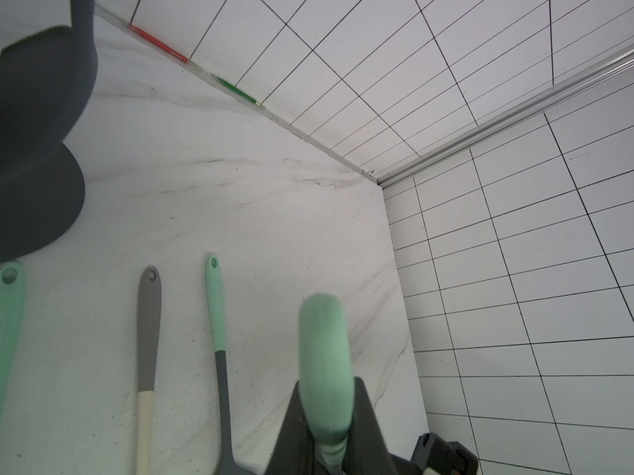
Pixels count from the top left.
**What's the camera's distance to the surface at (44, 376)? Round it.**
Estimated at 0.22 m.

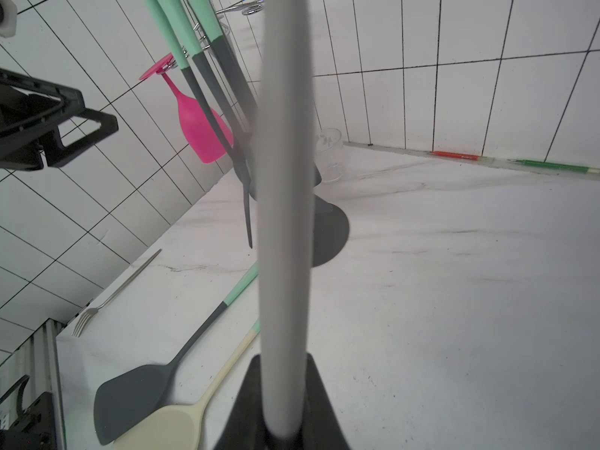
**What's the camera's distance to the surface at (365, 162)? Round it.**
Estimated at 0.53 m.

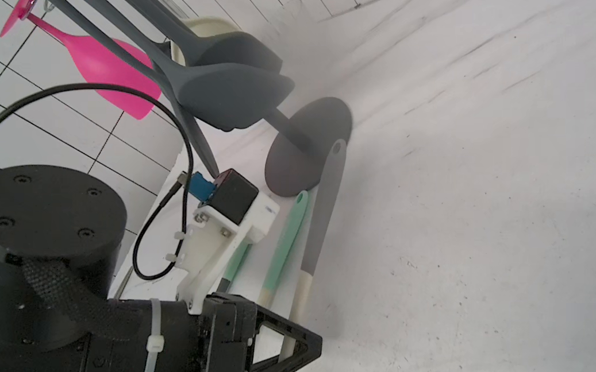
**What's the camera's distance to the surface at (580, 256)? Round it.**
Estimated at 0.23 m.

